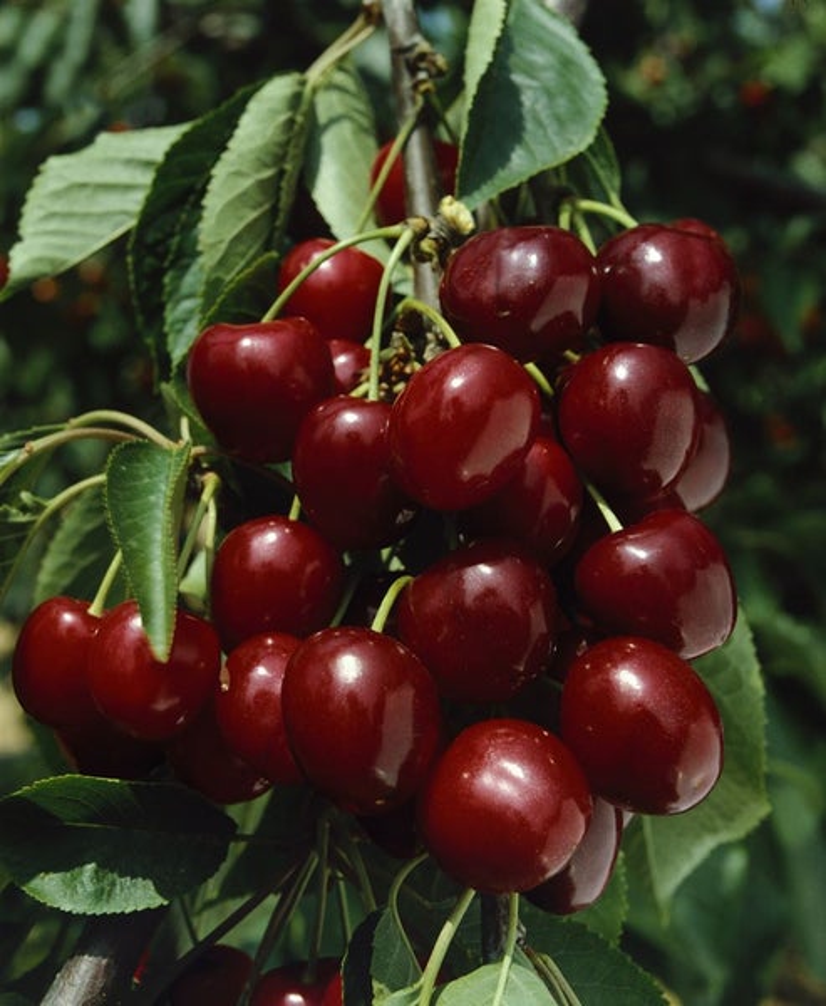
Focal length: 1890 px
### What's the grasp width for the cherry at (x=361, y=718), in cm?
It measures about 2.4 centimetres.

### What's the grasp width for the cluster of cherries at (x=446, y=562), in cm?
It measures about 10.1 centimetres.

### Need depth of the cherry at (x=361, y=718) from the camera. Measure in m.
Depth: 0.240 metres.

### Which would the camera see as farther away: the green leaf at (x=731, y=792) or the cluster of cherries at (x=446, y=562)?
The green leaf is the farther one.

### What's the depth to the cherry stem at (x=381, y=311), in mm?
Roughly 273 millimetres from the viewpoint.

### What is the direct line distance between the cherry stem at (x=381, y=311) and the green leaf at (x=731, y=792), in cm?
Close to 11.3 centimetres.

